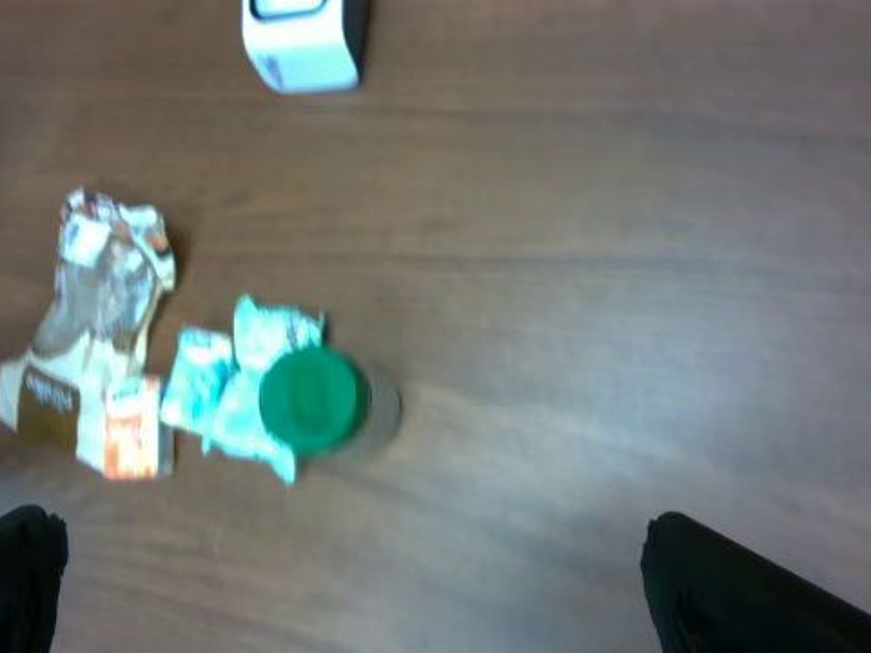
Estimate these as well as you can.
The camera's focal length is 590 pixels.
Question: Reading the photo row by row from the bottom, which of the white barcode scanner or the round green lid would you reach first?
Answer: The round green lid.

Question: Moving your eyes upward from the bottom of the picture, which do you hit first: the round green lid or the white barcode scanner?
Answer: The round green lid.

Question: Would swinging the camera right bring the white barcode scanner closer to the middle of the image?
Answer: No.

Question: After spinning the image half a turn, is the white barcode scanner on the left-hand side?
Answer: No.

